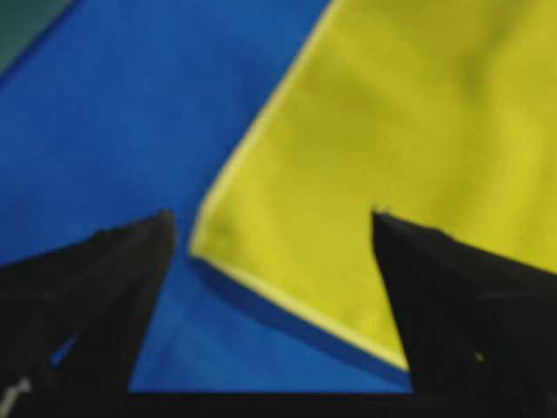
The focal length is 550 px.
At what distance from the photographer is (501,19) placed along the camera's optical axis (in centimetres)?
33.6

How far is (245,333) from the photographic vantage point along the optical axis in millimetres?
256

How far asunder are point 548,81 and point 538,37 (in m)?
0.038

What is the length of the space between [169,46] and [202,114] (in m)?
0.057

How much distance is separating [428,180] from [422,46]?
0.090m

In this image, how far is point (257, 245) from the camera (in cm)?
27.1

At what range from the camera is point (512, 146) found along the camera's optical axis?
300 mm

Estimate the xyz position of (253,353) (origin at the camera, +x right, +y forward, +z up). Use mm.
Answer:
(-7, 253, -68)

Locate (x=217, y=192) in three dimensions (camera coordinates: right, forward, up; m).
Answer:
(-0.026, 0.282, 0.006)

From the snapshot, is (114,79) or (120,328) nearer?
(120,328)

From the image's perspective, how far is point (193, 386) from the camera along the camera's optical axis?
24.5 cm

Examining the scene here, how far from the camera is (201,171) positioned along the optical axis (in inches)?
11.34

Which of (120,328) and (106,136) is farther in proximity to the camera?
(106,136)

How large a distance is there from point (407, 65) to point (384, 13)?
44mm

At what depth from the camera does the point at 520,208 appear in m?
0.285

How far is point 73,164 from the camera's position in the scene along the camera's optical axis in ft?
0.941

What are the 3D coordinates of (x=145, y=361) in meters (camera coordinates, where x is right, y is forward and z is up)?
(-0.055, 0.249, -0.070)

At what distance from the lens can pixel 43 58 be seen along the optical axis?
32.3 cm

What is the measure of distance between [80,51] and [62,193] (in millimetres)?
98

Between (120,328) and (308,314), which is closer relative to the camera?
(120,328)

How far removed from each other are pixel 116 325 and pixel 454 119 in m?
0.238
